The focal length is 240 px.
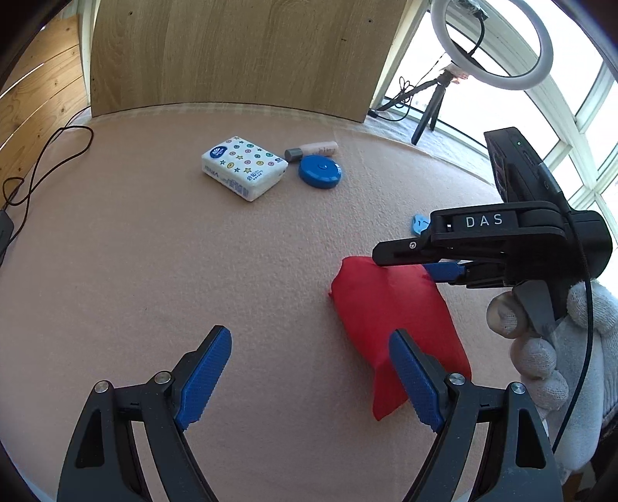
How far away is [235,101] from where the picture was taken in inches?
12.54

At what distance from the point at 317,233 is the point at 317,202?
0.04 metres

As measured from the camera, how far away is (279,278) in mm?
186

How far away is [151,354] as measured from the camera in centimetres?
13.0

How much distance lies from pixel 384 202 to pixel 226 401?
25.8cm

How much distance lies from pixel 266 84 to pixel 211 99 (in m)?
0.10

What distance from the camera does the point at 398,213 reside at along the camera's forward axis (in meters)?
0.27

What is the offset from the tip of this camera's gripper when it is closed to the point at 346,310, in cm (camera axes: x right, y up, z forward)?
(2.6, 0.1, 3.7)

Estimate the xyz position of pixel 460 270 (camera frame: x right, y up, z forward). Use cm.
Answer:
(12.7, -0.6, 17.3)

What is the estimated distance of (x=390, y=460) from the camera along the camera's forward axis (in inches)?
5.08

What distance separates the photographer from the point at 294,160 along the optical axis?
0.26 metres

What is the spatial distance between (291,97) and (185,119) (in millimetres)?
178

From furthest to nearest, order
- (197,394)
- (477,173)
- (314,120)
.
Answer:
1. (477,173)
2. (314,120)
3. (197,394)

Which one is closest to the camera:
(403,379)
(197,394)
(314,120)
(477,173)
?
(197,394)

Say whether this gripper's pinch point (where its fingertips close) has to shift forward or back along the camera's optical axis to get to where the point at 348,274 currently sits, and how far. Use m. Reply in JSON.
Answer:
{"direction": "forward", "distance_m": 0.046}

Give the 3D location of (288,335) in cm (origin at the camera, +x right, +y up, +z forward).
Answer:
(-1.5, -5.2, 16.6)

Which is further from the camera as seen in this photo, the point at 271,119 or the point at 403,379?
the point at 271,119

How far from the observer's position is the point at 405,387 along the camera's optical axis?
0.289 feet

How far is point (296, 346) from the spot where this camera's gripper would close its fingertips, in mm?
42

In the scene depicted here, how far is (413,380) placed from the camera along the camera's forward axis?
0.08 meters

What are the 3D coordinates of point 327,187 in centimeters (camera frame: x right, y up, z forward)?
(1.9, 8.2, 25.0)

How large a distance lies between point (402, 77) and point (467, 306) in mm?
476

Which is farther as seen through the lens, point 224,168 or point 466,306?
point 466,306

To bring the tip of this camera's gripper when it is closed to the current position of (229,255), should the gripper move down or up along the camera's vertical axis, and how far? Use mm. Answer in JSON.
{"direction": "up", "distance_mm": 41}

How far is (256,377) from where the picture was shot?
14.5cm

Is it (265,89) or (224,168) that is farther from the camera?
(265,89)

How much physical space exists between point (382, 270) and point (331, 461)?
14.8 centimetres
